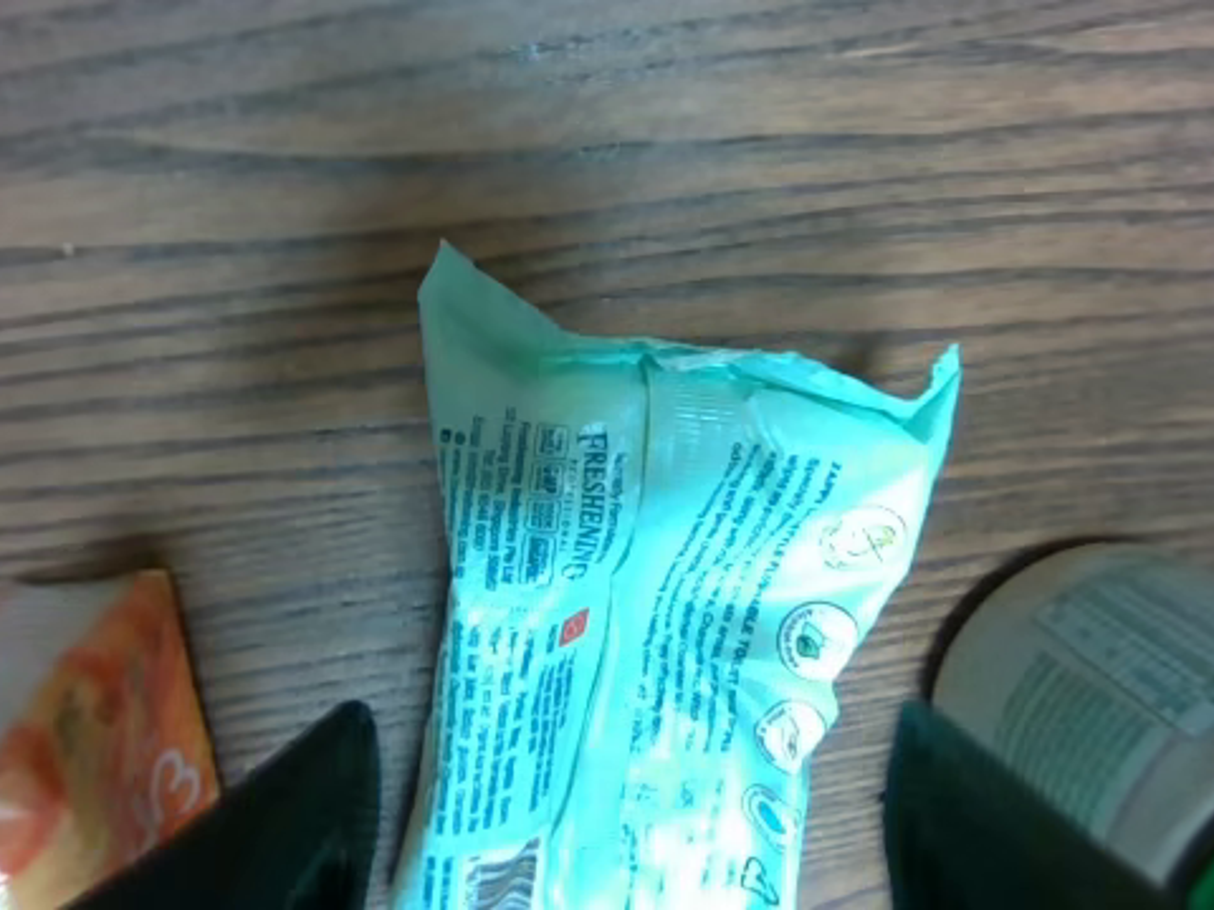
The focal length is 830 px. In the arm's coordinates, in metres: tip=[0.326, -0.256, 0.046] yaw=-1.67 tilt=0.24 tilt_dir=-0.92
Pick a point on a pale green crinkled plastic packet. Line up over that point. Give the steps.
Pale green crinkled plastic packet: at (684, 481)
Where the gripper would land: (582, 632)
Offset right in the picture ≈ 0.014 m
Offset up in the picture ≈ 0.023 m
Picture right, in the arm's axes = (cos(yaw), sin(yaw)) = (cos(-1.67), sin(-1.67)) = (-0.099, -0.995)
Picture up, in the arm's axes = (-sin(yaw), cos(yaw)) = (0.995, -0.099)
Move = offset right × picture right + offset up × picture up = 0.014 × (-0.099, -0.995) + 0.023 × (0.995, -0.099) = (0.021, -0.016) m
Goal = tip + move = (0.326, -0.256) + (0.021, -0.016) = (0.347, -0.272) m
Length of the move = √(0.021² + (-0.016)²) = 0.026 m
Already lined up (within 0.02 m)? 0.026 ≥ 0.02, so no
